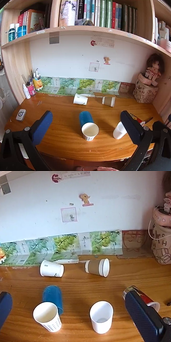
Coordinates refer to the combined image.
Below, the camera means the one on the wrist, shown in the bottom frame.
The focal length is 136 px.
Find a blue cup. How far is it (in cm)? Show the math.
Pixel: (52, 295)
Endpoints: (41, 301), (62, 300)
Apparent span = sqrt((62 - 41)^2 + (301 - 300)^2) = 21 px
Real span: about 6.7 cm
Depth = focal length * real span / apparent span = 136 * 6.7 / 21 = 43.4 cm
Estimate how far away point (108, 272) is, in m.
0.534
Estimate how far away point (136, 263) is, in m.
0.545
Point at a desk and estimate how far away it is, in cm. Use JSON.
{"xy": [144, 273], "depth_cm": 48.3}
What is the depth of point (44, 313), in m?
0.376
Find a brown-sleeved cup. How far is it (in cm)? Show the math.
Pixel: (97, 267)
Endpoints: (84, 267), (109, 267)
Apparent span = 109 - 84 = 25 px
Real span: about 10.0 cm
Depth = focal length * real span / apparent span = 136 * 10.0 / 25 = 54.4 cm
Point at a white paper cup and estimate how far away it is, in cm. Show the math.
Pixel: (51, 268)
Endpoints: (39, 267), (63, 271)
Apparent span = sqrt((63 - 39)^2 + (271 - 267)^2) = 24 px
Real span: about 10.3 cm
Depth = focal length * real span / apparent span = 136 * 10.3 / 24 = 58.4 cm
